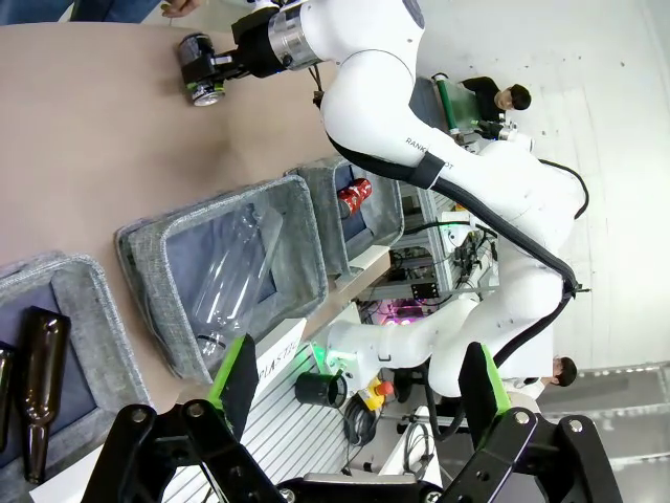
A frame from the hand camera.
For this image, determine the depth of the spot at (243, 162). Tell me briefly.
It's roughly 2.1 ft from the lens.
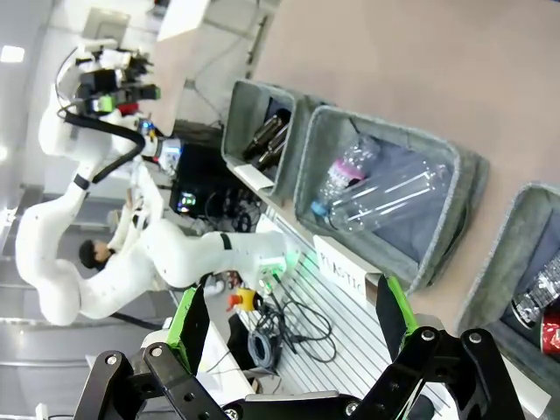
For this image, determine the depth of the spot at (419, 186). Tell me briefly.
It's roughly 1.6 ft from the lens.
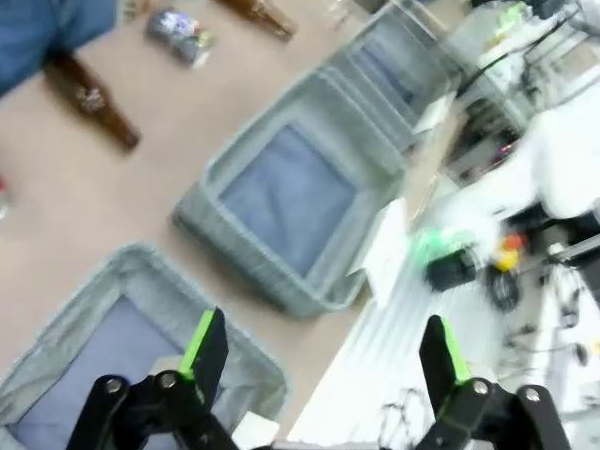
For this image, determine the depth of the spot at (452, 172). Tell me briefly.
It's roughly 6.5 ft from the lens.
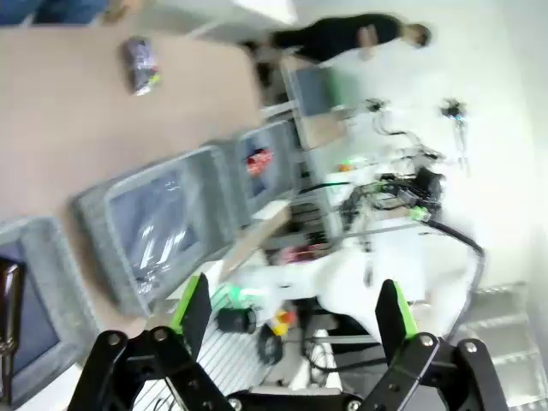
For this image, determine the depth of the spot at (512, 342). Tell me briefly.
It's roughly 7.8 ft from the lens.
